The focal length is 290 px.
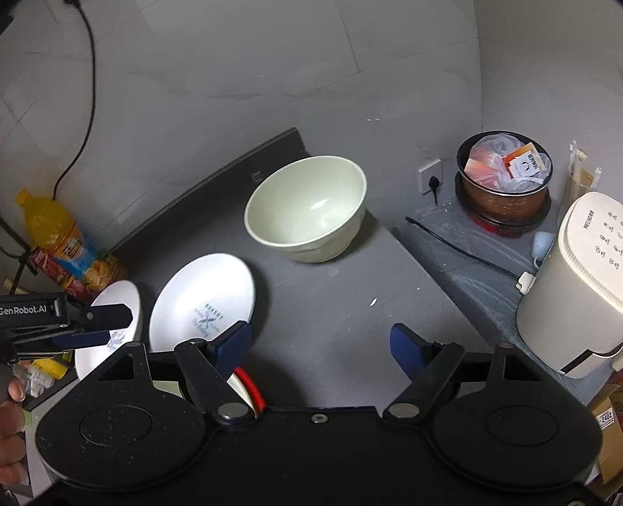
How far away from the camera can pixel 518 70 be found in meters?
0.44

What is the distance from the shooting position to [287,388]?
0.26 metres

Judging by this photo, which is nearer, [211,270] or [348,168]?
[348,168]

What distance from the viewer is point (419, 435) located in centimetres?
4.8

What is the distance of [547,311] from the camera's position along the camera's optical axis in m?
0.30

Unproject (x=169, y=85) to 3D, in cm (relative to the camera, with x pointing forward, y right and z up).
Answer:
(34.0, -22.5, 25.8)

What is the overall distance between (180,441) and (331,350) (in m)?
0.24

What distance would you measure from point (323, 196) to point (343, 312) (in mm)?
152

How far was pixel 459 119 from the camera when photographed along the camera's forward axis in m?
0.62

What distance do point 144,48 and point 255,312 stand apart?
0.41m

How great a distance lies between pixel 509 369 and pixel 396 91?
0.58m

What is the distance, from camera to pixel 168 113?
36.7cm

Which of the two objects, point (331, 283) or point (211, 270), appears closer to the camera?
point (331, 283)

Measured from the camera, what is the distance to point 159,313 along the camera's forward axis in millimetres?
342

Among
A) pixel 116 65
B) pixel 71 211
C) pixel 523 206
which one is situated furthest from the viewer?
pixel 523 206

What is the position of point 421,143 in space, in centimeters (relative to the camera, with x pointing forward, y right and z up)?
(62.4, 24.2, 26.9)

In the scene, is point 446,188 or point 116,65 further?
point 446,188

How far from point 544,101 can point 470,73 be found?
19.8 cm

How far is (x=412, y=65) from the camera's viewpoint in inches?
18.77

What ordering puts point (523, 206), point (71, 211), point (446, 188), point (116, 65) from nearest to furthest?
point (116, 65) → point (71, 211) → point (523, 206) → point (446, 188)

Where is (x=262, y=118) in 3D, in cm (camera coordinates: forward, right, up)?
(44.0, -9.6, 23.0)

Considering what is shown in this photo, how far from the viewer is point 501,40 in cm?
42.2

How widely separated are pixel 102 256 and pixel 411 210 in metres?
0.73
